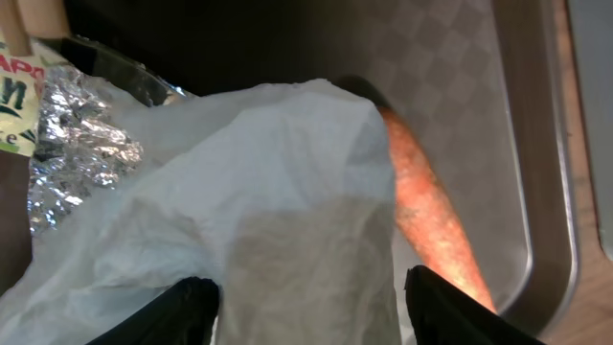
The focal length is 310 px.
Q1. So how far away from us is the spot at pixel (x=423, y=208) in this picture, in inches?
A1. I'd estimate 4.8 in.

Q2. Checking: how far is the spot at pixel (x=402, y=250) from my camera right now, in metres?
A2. Depth: 0.155 m.

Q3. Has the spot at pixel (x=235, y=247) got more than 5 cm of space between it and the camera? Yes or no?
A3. yes

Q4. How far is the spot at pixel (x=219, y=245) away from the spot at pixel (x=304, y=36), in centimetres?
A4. Best guess: 8.9 cm.

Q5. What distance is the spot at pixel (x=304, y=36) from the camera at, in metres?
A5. It's about 0.127 m away.

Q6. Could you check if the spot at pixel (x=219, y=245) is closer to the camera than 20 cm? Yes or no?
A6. yes

